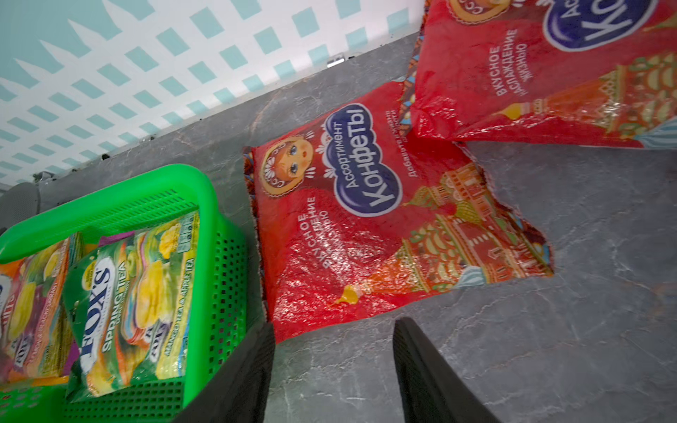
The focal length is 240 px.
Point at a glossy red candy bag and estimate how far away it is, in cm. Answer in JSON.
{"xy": [384, 225], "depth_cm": 19.9}
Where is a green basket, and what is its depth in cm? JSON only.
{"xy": [170, 191], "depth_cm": 24.4}
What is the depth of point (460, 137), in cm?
21.6
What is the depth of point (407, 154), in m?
0.232
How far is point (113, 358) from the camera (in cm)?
20.0
